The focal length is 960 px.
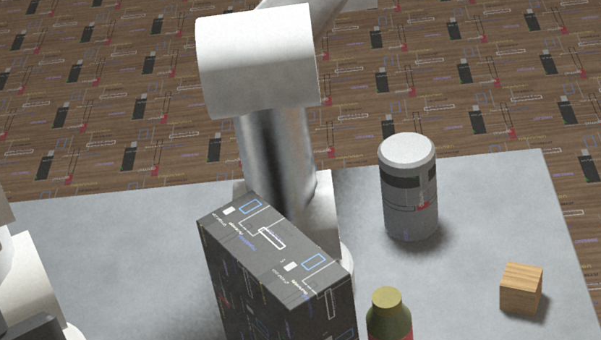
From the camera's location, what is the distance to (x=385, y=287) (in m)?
0.964

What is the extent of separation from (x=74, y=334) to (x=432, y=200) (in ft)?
1.422

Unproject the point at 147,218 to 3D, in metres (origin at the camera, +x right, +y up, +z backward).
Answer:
(-0.200, -0.064, -1.248)

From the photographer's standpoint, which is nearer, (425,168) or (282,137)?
(282,137)

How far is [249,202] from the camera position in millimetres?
896

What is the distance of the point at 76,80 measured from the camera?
283.7 cm

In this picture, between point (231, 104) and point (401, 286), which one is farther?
point (401, 286)

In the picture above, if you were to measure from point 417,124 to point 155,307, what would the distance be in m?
1.448

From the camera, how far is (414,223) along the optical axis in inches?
44.41

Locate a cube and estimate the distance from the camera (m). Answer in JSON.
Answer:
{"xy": [521, 289], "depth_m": 1.021}

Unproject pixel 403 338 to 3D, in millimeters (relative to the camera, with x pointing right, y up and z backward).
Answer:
(103, -169, -964)

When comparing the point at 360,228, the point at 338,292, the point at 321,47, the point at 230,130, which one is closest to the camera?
the point at 338,292

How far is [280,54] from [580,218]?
1412 millimetres

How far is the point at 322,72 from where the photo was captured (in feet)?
8.871

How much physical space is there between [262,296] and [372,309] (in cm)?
17.7

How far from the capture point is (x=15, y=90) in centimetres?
283.5

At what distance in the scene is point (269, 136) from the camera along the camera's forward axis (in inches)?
36.83

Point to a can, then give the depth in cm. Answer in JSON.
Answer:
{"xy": [408, 186], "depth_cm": 109.2}

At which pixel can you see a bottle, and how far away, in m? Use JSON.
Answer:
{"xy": [388, 318], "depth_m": 0.952}

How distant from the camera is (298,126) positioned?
3.102 ft
